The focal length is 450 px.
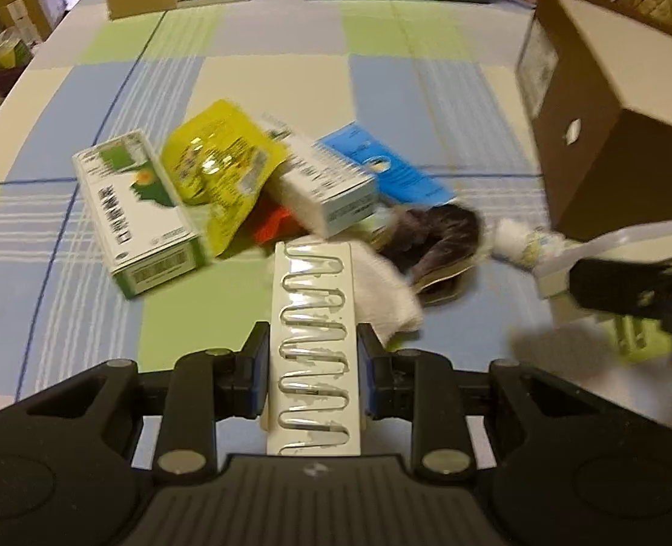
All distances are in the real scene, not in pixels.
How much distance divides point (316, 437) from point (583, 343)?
8.57 inches

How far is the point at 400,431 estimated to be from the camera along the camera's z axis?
8.78 inches

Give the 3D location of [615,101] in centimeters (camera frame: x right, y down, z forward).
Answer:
(17.2, -9.8, 22.3)

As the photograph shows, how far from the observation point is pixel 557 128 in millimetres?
317

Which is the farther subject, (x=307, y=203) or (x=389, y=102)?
(x=389, y=102)

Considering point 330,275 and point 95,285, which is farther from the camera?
point 95,285

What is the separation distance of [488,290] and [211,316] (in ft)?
0.57

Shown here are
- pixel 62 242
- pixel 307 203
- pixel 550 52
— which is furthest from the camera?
pixel 550 52

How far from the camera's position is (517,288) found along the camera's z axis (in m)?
0.28

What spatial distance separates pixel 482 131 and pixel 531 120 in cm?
5.8

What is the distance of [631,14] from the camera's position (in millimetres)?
350

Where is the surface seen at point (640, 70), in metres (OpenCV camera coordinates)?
(0.233, -0.143, 0.258)

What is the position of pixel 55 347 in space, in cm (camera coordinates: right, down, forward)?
(-16.4, 4.8, 22.7)

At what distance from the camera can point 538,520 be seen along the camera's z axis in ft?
0.16

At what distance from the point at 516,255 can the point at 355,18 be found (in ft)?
1.19

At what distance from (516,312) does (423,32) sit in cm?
36.8

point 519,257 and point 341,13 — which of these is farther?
point 341,13

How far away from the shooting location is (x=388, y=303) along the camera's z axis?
0.757ft

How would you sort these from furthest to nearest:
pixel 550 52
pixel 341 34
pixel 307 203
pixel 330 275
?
pixel 341 34 > pixel 550 52 > pixel 307 203 > pixel 330 275

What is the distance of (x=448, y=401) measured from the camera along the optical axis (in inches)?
3.25

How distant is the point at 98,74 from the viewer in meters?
0.38

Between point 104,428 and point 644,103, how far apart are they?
1.007ft

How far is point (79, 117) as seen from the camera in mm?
340
